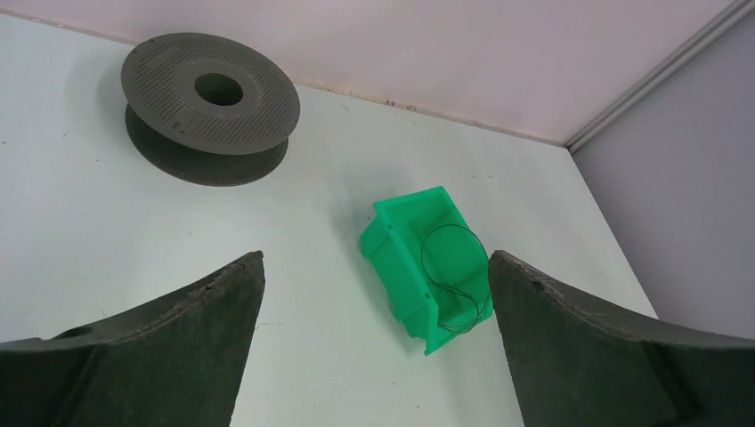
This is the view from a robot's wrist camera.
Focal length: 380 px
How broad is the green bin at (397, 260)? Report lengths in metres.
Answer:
Probably around 0.132 metres.
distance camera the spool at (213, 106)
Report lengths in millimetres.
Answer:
Looks like 440 millimetres.
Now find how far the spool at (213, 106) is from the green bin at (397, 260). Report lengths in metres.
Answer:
Roughly 0.278 metres in a straight line.
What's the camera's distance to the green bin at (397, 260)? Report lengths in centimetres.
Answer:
It's roughly 45.0 centimetres from the lens.
